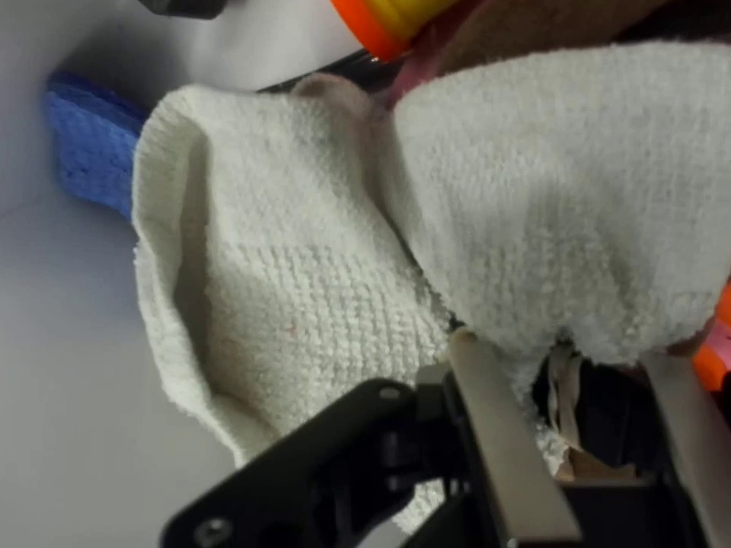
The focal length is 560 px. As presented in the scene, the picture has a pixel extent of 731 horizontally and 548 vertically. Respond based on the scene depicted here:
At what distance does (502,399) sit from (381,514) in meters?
0.035

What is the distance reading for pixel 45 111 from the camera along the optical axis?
0.232m

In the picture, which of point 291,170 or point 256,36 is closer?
point 291,170

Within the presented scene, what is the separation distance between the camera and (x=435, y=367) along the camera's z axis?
13.7 cm

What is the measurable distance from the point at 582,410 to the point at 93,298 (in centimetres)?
20.9

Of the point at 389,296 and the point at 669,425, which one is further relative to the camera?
the point at 389,296

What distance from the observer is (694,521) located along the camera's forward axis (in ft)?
0.244

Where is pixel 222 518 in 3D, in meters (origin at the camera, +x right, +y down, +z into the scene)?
(-0.020, 0.035, 0.081)

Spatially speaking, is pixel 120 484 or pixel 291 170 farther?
pixel 120 484

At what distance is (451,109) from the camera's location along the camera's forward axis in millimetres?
123

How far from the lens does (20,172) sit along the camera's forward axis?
241 millimetres

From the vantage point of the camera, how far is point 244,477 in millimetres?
91

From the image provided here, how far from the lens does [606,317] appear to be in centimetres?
11.5

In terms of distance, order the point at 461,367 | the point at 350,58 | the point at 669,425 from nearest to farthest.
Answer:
the point at 669,425 < the point at 461,367 < the point at 350,58

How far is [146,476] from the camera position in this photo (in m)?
0.218

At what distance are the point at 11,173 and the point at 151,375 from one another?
100 mm

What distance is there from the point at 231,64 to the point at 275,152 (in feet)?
0.317

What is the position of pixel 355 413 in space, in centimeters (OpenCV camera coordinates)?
(-0.2, 2.7, 10.8)

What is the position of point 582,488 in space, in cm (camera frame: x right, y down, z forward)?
(3.5, 3.5, 8.9)

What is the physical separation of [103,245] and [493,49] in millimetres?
205

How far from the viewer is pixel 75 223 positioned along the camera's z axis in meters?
0.262

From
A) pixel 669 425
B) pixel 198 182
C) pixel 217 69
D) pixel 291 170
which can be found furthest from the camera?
pixel 217 69
